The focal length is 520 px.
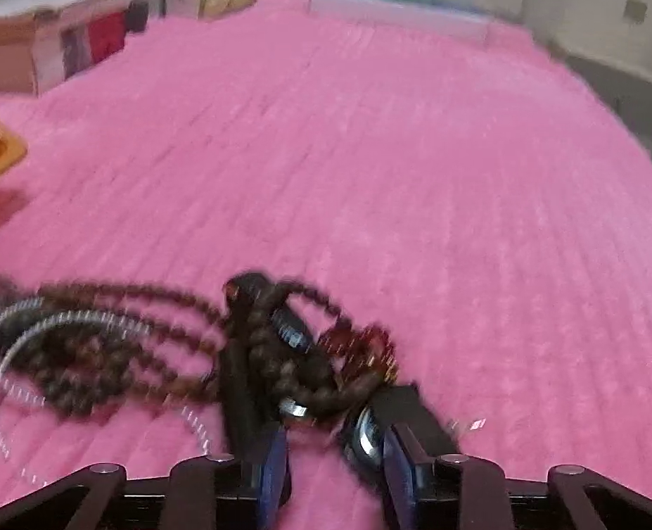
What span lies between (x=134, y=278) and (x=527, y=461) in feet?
0.706

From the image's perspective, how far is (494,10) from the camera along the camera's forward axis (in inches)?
64.58

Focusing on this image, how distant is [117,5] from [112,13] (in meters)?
0.019

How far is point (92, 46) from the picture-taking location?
611mm

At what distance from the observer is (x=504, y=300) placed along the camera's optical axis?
28.5cm

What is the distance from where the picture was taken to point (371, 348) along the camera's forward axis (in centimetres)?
23.2

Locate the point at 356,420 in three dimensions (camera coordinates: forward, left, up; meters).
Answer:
(0.201, -0.012, -0.061)

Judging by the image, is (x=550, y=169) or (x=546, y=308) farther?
(x=550, y=169)

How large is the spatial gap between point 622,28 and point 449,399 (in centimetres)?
203.3

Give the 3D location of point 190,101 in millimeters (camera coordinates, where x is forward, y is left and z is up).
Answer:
(504, 137, 168)

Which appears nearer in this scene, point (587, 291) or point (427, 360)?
point (427, 360)

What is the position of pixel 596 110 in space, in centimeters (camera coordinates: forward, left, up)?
(67.5, -39.3, 23.4)

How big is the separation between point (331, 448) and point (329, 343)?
0.153 feet

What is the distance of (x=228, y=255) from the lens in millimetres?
294

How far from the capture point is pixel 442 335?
0.258 m

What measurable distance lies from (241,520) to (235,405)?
11.4 centimetres

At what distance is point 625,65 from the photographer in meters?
1.572

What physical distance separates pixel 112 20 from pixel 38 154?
0.362 meters

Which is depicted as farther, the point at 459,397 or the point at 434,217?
the point at 434,217

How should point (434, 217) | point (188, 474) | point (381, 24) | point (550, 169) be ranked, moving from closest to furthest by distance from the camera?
1. point (188, 474)
2. point (434, 217)
3. point (550, 169)
4. point (381, 24)

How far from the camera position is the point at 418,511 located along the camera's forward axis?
8.5cm

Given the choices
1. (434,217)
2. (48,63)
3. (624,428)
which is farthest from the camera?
(48,63)

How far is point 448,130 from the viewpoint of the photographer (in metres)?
0.499
